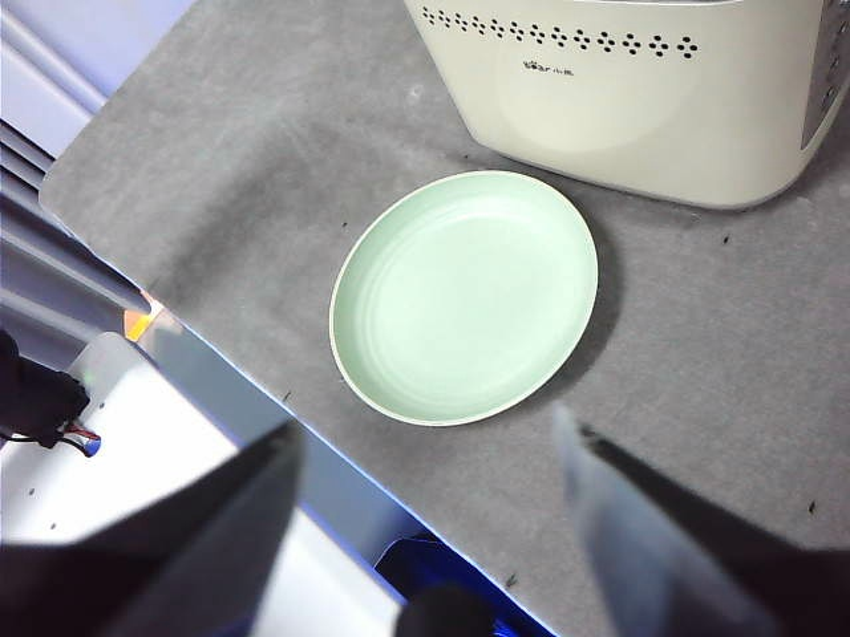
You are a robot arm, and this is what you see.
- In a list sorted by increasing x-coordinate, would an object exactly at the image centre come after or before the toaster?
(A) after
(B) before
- (B) before
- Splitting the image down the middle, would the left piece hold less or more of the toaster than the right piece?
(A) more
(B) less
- (B) less
